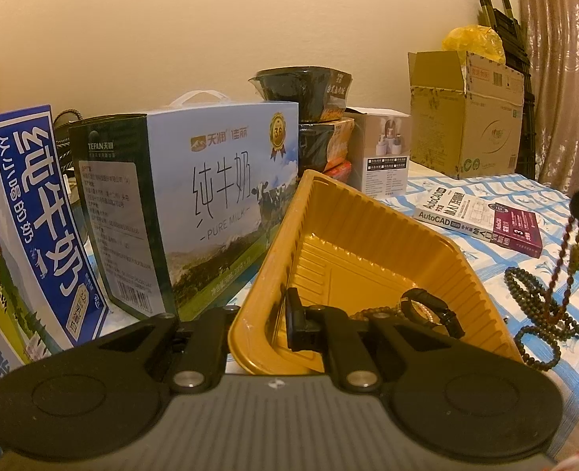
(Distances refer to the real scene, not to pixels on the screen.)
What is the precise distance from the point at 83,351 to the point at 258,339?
0.06 m

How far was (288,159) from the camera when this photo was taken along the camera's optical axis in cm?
38.8

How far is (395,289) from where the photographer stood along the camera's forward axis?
311 millimetres

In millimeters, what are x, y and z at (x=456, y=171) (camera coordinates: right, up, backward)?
(523, 190, -796)

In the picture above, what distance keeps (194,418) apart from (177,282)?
19.2 cm

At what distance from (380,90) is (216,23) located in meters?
0.74

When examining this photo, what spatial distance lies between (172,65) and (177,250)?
3.075 ft

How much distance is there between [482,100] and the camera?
0.70 metres

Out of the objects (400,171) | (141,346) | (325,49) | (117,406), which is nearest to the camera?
(117,406)

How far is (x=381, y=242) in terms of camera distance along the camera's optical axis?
13.19 inches

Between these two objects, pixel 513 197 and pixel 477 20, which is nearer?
pixel 513 197

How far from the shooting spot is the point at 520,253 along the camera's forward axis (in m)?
0.39

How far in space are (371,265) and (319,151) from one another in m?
0.21

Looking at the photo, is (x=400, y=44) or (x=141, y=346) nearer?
(x=141, y=346)

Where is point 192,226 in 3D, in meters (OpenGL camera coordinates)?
(-0.079, 0.007, -0.232)

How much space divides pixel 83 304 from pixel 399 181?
2.007 feet

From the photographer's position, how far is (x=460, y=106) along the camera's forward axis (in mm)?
711

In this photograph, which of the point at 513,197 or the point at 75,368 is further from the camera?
the point at 513,197

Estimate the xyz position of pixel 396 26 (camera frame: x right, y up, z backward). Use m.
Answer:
(0.501, 0.931, -1.023)

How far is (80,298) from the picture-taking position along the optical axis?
0.724ft

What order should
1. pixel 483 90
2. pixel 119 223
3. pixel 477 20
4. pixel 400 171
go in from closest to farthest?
pixel 119 223 < pixel 400 171 < pixel 483 90 < pixel 477 20

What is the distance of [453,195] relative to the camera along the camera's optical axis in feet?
1.89

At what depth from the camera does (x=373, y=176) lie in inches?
22.74
